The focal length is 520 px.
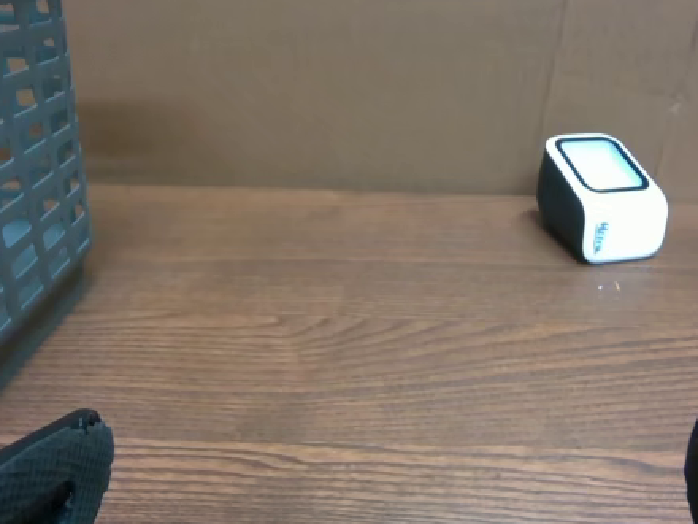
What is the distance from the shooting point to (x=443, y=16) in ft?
1.752

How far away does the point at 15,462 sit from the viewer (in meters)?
0.076

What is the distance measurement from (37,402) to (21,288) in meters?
0.072

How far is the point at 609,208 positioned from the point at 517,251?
0.091m

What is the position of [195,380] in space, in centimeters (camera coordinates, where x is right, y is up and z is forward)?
(-10.0, -7.8, 34.7)

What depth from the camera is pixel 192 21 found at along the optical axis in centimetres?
57.0

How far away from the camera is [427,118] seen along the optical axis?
0.590m

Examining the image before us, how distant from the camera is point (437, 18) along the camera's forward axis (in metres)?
0.536

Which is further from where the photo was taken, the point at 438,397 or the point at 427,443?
the point at 438,397

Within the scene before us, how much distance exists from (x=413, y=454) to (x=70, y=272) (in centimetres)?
30.0

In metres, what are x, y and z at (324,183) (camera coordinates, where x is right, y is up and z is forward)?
(-0.029, 0.098, 0.646)

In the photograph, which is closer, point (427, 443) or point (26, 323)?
point (427, 443)

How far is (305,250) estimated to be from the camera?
1.629ft

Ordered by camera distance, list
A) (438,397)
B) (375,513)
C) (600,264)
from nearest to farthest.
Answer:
(375,513) → (438,397) → (600,264)

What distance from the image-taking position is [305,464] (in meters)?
0.287

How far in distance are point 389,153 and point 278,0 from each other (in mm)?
203

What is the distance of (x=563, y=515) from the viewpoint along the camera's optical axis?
0.836 feet

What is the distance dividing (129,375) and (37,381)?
0.187 feet

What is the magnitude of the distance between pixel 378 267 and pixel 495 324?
122mm

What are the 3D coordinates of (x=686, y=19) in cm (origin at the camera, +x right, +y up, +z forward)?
(35.1, 25.2, 50.4)

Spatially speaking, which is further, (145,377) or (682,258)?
(682,258)

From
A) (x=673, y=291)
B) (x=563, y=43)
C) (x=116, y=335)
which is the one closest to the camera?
(x=116, y=335)

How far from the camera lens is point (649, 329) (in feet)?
1.252
